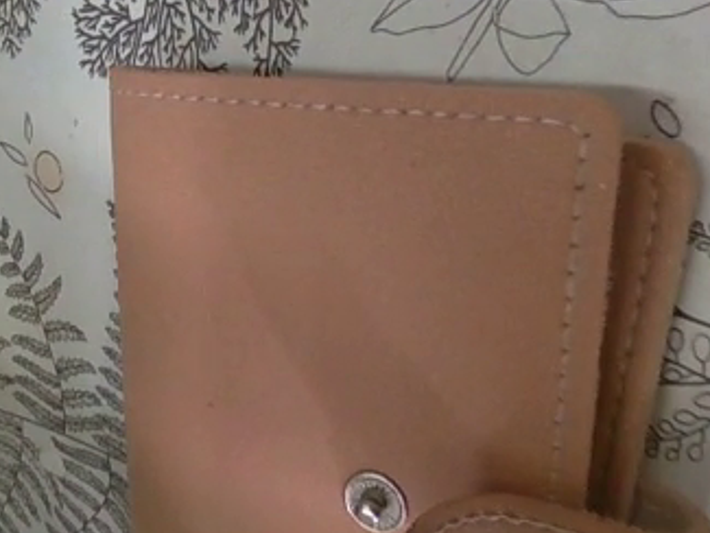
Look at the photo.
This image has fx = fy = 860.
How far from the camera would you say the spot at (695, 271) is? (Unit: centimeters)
9.4

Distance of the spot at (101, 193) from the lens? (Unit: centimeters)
14.6

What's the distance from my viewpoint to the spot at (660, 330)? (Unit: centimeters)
9.3

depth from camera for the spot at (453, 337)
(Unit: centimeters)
9.8

